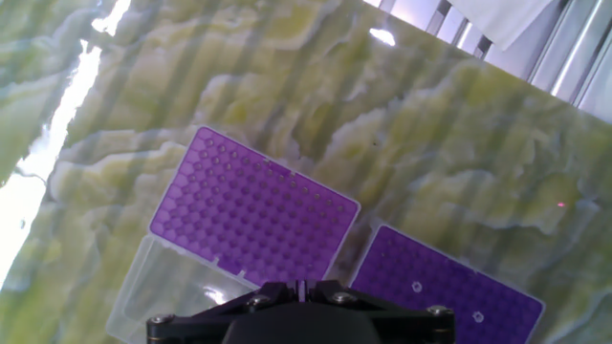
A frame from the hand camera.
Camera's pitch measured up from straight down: 2 degrees
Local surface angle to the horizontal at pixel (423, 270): 3 degrees
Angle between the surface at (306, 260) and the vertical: 90 degrees
